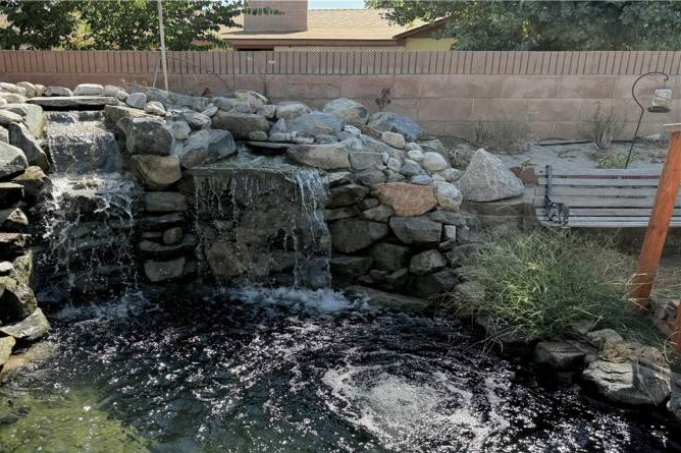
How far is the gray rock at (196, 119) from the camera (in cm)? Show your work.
Endpoints: (182, 115), (211, 122)
Physical size ≈ 32.8 cm
Size in the image = √((211 - 182)² + (122 - 115)²) = 30 px
Focal length ≈ 580 px
Distance = focal length × physical size / size in the image = 580 × 32.8 / 30 = 634.1 cm
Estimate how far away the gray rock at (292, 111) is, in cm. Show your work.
Endpoints: (276, 109), (310, 109)
Physical size ≈ 39.2 cm
Size in the image = 310 - 276 = 34 px
Distance = focal length × physical size / size in the image = 580 × 39.2 / 34 = 668.7 cm
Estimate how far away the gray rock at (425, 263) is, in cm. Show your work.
Endpoints: (409, 270), (444, 258)
Physical size ≈ 36.4 cm
Size in the image = √((444 - 409)² + (270 - 258)²) = 37 px
Distance = focal length × physical size / size in the image = 580 × 36.4 / 37 = 570.6 cm
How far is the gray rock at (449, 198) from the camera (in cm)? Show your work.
Endpoints: (447, 182), (447, 210)
Physical size ≈ 27.9 cm
Size in the image = 210 - 182 = 28 px
Distance = focal length × physical size / size in the image = 580 × 27.9 / 28 = 577.9 cm
